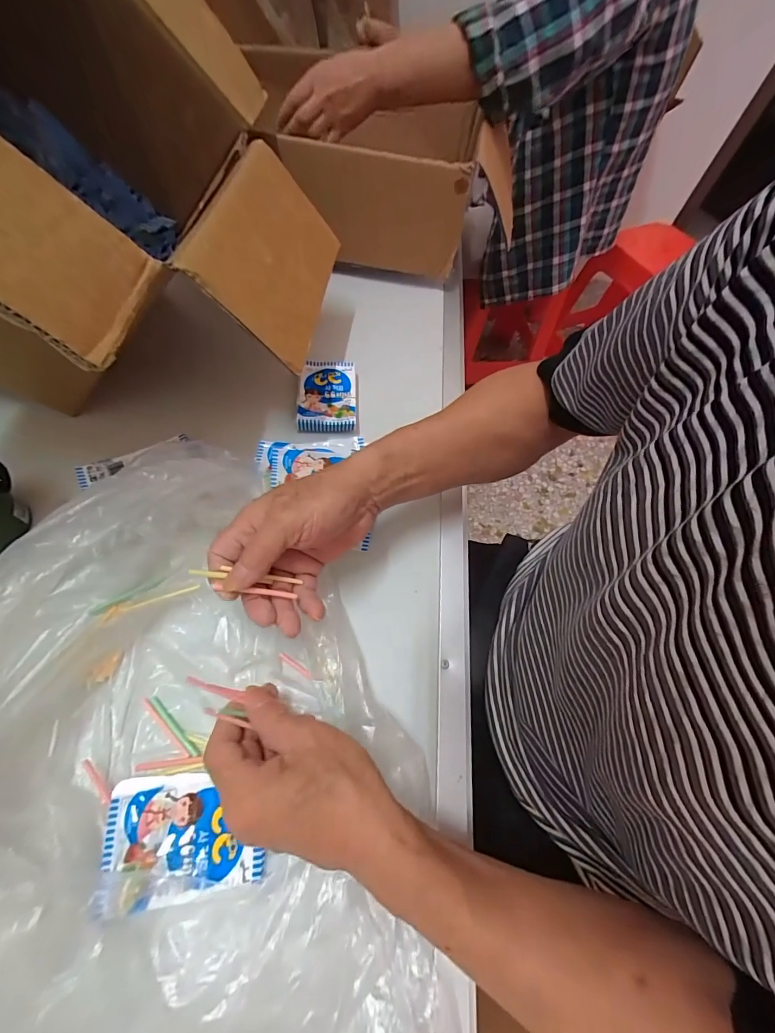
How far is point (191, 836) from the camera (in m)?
0.27
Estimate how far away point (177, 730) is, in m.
0.31
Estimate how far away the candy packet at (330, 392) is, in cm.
47.2
